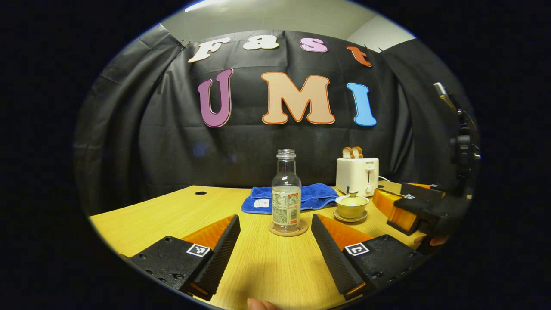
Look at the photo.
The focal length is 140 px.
the point at (258, 167) vs the wooden counter at (171, 215) farther: point at (258, 167)
closer to camera (the point at (328, 209) vs the blue towel at (314, 193)): point at (328, 209)
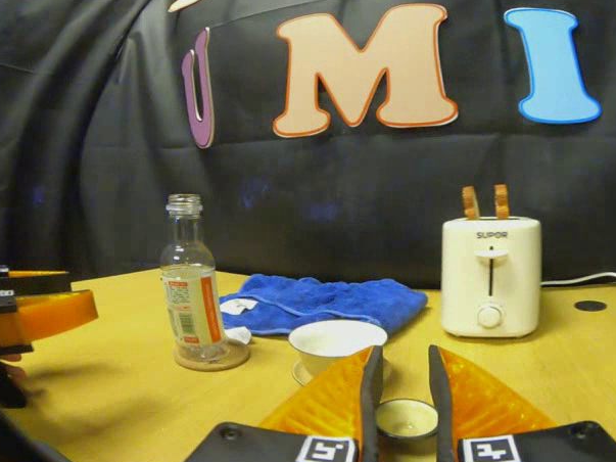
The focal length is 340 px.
the lid at (407, 418) vs the uncovered cup at (336, 342) farther: uncovered cup
closer to camera (the point at (368, 433) vs the point at (552, 252)): point at (368, 433)
